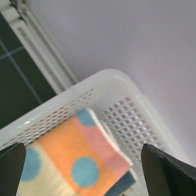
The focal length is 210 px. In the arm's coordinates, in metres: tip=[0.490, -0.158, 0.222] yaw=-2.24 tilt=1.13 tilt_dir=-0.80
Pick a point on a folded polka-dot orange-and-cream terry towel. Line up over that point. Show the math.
Folded polka-dot orange-and-cream terry towel: at (59, 184)
Spot straight below the gripper: (53, 162)
Gap right in the picture ≈ 0.010 m
Gap up in the picture ≈ -0.032 m
Picture right, in the arm's axes = (cos(yaw), sin(yaw)) = (cos(-2.24), sin(-2.24)) = (-0.620, -0.784)
Picture up, in the arm's axes = (-sin(yaw), cos(yaw)) = (0.784, -0.620)
Move = gap right × picture right + gap up × picture up = 0.010 × (-0.620, -0.784) + (-0.032) × (0.784, -0.620) = (-0.031, 0.012) m
Goal = tip + move = (0.490, -0.158) + (-0.031, 0.012) = (0.459, -0.146) m
Length of the move = √((-0.031)² + 0.012²) = 0.033 m
Lined up before the move (within 0.02 m)? 0.033 ≥ 0.02, so no
